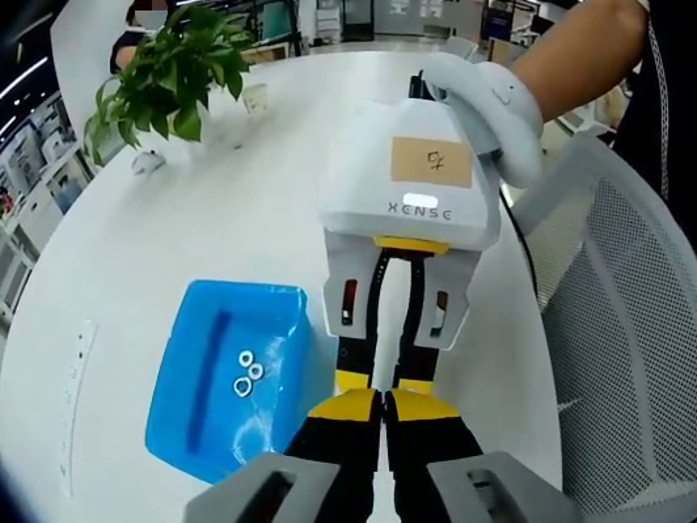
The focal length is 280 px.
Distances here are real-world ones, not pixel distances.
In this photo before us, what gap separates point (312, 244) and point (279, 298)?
4.25 inches

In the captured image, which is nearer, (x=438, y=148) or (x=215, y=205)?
(x=438, y=148)

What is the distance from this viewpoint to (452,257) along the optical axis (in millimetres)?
136

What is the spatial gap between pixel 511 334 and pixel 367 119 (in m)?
0.238

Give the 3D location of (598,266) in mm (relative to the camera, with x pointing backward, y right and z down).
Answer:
(-211, 270, 5)

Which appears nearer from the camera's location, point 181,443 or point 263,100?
point 181,443

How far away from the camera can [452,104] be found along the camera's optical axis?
0.081 meters

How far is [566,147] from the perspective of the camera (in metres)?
0.236

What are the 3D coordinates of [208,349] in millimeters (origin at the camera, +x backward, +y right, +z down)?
(-241, -141, 85)

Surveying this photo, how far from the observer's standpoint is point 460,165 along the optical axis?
75 millimetres

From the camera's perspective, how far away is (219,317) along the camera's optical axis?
0.263 m

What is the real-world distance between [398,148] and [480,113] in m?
0.032

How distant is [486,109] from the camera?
7.1 cm

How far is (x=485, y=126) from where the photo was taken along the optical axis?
0.078 metres

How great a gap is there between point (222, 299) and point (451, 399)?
0.741 feet

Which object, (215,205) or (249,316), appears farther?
(215,205)

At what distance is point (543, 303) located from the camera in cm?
29.5

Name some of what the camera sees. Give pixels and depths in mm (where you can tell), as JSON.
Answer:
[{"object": "mesh chair", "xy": [625, 344]}, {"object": "potted plant", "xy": [173, 74]}, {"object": "blue container", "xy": [186, 383], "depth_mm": 204}]
